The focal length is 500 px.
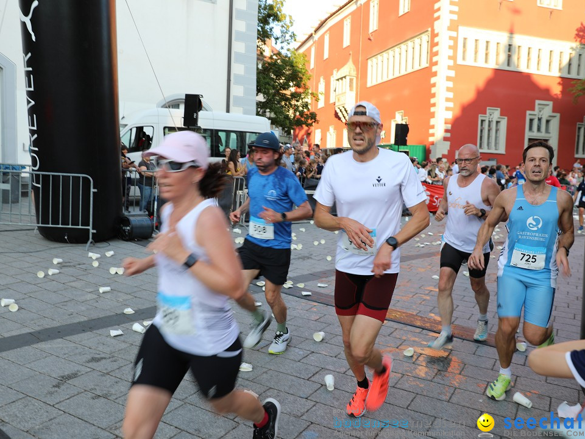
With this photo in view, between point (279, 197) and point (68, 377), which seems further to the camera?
point (279, 197)

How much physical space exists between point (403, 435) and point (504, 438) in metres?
0.63

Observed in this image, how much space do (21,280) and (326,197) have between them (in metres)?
4.68

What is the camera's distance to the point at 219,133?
16.9 metres

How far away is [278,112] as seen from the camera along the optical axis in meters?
30.5

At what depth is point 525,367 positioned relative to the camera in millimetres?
4325

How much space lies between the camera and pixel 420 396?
3.66 metres

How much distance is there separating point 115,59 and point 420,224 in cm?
754

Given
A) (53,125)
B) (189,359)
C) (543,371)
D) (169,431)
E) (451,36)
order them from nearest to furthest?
1. (543,371)
2. (189,359)
3. (169,431)
4. (53,125)
5. (451,36)

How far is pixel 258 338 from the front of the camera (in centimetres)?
435

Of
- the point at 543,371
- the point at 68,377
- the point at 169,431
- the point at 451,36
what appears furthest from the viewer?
the point at 451,36

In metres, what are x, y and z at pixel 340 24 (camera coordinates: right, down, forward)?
(4.36, -17.60, 45.34)

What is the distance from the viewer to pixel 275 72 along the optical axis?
1210 inches

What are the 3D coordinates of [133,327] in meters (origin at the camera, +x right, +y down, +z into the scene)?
(-1.51, 1.02, 4.77)

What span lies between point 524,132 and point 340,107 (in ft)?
53.6

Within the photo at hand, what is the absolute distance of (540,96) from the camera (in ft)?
105

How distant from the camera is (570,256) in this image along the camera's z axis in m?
10.5

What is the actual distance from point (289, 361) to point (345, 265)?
50.9 inches

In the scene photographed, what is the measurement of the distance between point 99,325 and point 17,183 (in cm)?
677

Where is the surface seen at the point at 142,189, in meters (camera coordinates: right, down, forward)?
(-3.22, -0.65, 10.79)

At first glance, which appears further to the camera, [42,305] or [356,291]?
[42,305]

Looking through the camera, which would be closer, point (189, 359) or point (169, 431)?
point (189, 359)

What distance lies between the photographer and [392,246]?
316cm
